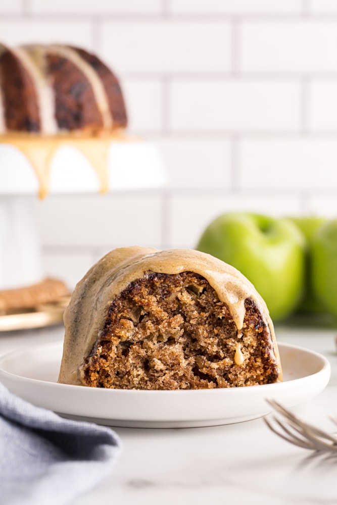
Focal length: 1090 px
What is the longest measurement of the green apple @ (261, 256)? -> Roughly 7 cm at its longest.
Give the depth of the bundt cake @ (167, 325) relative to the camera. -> Roughly 52 cm from the viewpoint.
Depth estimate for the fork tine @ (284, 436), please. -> Depth: 47 cm.
